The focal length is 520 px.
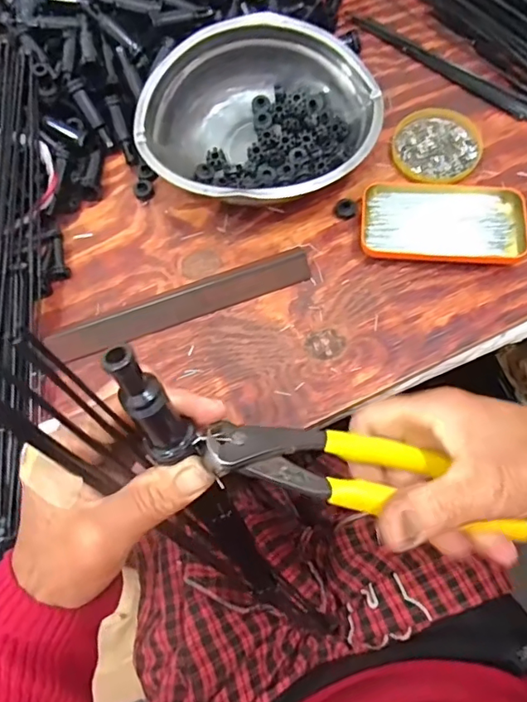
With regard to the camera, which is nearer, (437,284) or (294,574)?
(437,284)

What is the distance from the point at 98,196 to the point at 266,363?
248mm

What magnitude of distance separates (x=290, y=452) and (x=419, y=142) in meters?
0.398

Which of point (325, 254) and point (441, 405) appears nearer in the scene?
point (441, 405)

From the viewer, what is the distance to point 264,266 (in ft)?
1.516

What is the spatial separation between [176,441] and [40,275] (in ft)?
1.015

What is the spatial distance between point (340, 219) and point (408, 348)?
5.53 inches

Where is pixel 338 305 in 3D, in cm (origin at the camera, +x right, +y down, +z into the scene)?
(6.7, -4.0, 46.3)

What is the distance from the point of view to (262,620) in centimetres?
52.4

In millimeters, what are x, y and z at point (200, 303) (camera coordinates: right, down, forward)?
(-55, -42, 457)

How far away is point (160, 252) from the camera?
49.4 centimetres

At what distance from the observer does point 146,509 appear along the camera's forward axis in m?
0.230

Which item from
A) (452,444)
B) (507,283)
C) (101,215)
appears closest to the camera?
(452,444)

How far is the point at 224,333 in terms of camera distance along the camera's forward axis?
0.460m

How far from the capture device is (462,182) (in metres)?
0.501

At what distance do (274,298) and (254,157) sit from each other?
150 mm

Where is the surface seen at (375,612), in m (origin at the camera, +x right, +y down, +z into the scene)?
(0.113, 0.262, 0.519)

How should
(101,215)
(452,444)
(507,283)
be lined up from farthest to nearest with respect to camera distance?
(101,215) > (507,283) > (452,444)

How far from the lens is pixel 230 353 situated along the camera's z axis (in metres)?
0.453

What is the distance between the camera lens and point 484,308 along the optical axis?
0.456 meters

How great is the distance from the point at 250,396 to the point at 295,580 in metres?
0.230

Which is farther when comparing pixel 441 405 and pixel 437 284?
pixel 437 284

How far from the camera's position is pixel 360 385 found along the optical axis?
44.0 cm
